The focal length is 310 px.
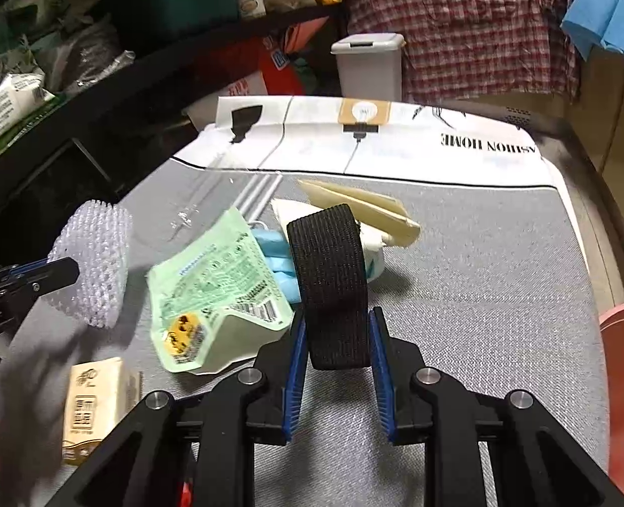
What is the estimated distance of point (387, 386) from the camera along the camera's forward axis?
7.5 cm

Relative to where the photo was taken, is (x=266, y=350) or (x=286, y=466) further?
(x=286, y=466)

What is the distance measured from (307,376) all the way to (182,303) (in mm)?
91

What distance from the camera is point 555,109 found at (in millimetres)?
755

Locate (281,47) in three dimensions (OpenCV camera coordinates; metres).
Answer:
(-0.092, -0.547, 0.693)

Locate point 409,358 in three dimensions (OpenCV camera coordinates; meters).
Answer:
(0.028, 0.031, 0.084)

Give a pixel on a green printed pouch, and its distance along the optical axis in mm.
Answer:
(217, 296), 182 mm

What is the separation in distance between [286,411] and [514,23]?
111.1cm

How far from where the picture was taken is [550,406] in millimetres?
106

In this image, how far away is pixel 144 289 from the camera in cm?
22.6

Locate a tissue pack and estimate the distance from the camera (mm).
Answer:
[96,402], 135 mm

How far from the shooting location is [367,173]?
0.280 m

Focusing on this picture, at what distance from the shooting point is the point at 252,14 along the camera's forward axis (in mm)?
500

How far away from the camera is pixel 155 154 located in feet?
1.732

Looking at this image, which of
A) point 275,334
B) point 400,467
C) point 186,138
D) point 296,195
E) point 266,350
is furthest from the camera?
point 186,138

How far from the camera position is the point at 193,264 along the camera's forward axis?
0.224m

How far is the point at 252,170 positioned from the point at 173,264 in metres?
0.140

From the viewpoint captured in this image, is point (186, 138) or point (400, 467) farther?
point (186, 138)

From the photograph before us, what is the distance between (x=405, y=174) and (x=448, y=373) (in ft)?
0.618
